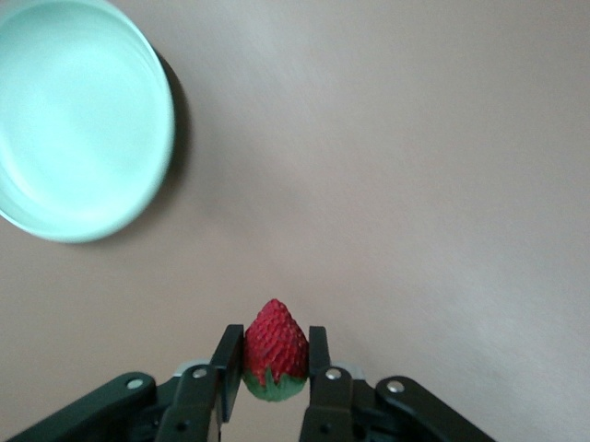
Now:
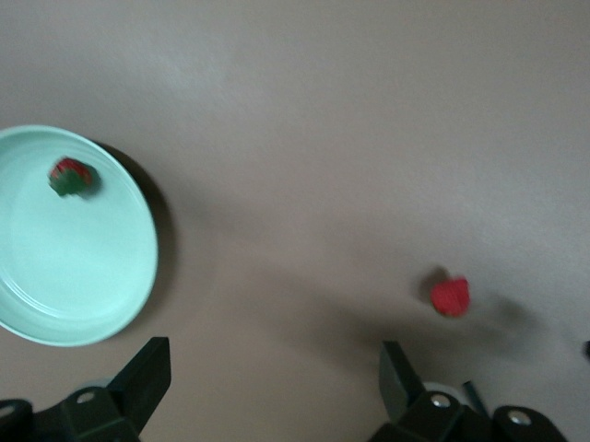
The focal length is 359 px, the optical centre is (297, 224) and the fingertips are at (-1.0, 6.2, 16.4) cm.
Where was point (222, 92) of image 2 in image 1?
[298, 61]
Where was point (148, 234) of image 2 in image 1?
[156, 160]
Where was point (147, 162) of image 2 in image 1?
[192, 90]
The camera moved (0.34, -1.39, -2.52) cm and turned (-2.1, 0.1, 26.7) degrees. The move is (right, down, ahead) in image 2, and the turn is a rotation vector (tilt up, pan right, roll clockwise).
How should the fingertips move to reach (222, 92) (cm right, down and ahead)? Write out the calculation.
In image 1: (298, 61)
Lens distortion: small
With the camera's turn undone = (298, 61) rotated by (2.1, -0.1, -26.7) degrees = (220, 63)
Disparity in y = 63 - 92 = -29 px
Pixels from centre = 63 - 224 = -161 px
Depth = (focal length · move down - pixels from centre · move ahead) / disparity = (359 · (-1.39) - (-161) · (-2.52)) / (-29) = (-499.01 - 405.72) / (-29) = -904.73 / (-29) = 31.2 cm
Right of the camera ≈ -6.6 cm
Down from the camera ≈ -11.6 cm
Offset = (right, down, depth) - fingertips = (-6.6, -11.6, 31.2) - (-1.0, 6.2, 16.4) = (-5.6, -17.8, 14.8) cm
Between the fingers? no
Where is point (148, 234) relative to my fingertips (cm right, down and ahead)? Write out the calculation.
In image 1: (156, 160)
Lens distortion: small
With the camera's turn undone = (156, 160) rotated by (2.1, -0.1, -26.7) degrees = (138, 218)
Disparity in y = 218 - 234 = -16 px
Pixels from centre = 218 - 224 = -6 px
Depth = (focal length · move down - pixels from centre · move ahead) / disparity = (359 · (-1.39) - (-6) · (-2.52)) / (-16) = (-499.01 - 15.12) / (-16) = -514.13 / (-16) = 32.1 cm
Right of the camera = (x - centre x) · depth / focal length = (148 - 297) · 32.1 / 359 = -13.3 cm
Down from the camera = (y - centre y) · depth / focal length = (234 - 224) · 32.1 / 359 = 0.9 cm
Offset = (right, down, depth) - fingertips = (-13.3, 0.9, 32.1) - (-1.0, 6.2, 16.4) = (-12.3, -5.3, 15.7) cm
Between the fingers? no
